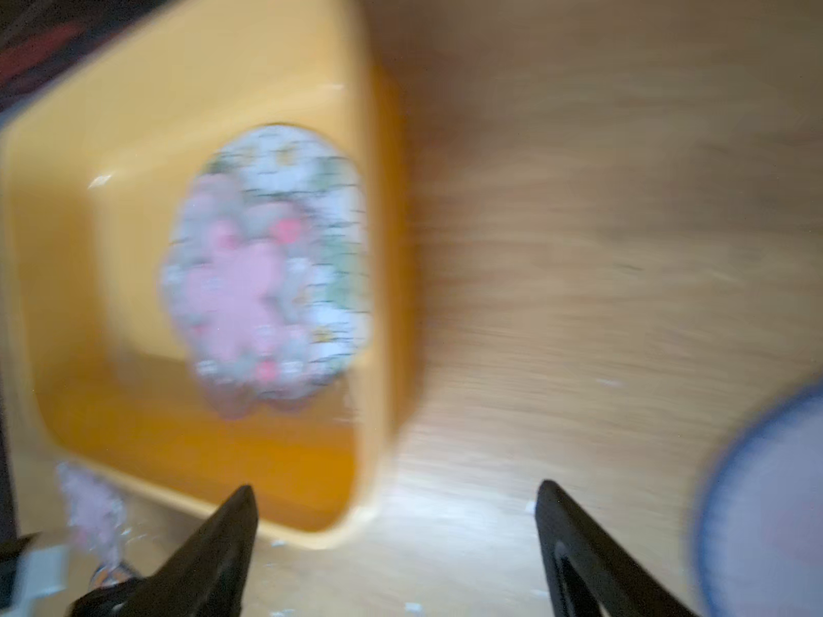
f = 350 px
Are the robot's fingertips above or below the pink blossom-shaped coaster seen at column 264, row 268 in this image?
Below.
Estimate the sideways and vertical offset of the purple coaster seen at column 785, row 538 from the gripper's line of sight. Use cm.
Right 16.0 centimetres, then down 5.1 centimetres.
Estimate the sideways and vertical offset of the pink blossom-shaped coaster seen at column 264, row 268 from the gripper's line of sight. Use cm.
Left 8.6 centimetres, then up 0.1 centimetres.
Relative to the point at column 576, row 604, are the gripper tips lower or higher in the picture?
Higher.
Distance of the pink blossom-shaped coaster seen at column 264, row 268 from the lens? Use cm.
Approximately 24.5 centimetres.
